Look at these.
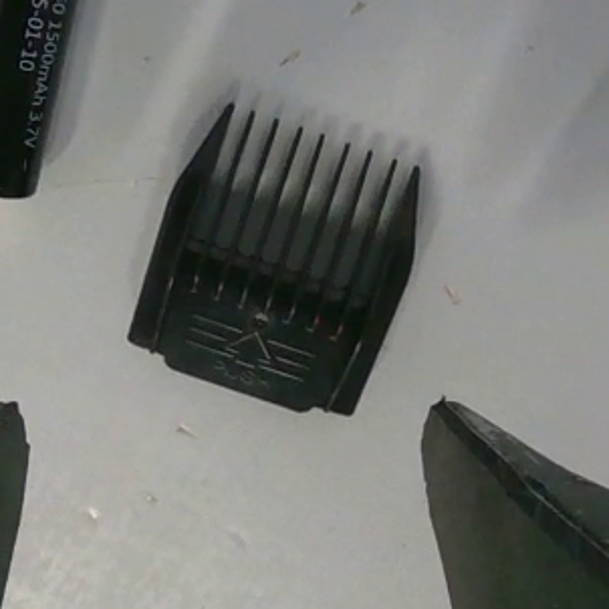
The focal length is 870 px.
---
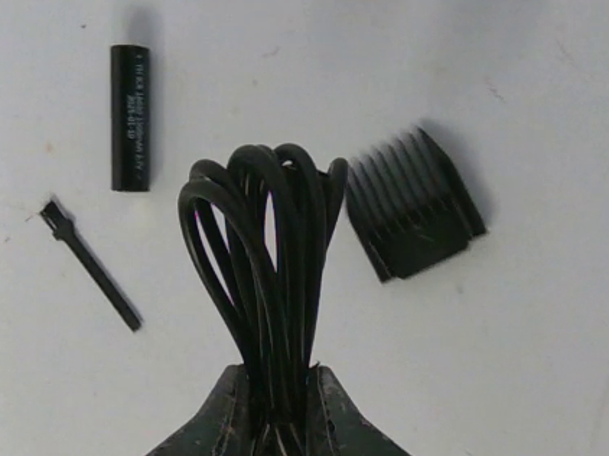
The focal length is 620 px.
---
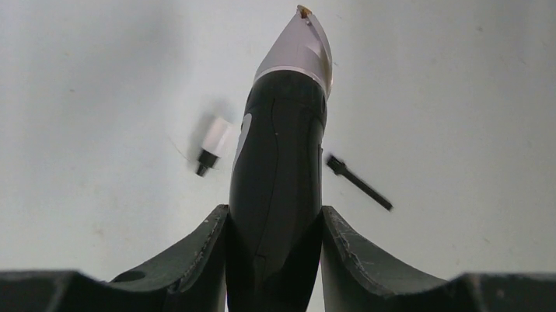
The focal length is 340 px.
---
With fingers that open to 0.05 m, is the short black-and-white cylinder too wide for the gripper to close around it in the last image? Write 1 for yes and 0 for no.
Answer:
0
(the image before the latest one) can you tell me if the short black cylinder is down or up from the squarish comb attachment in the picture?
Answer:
up
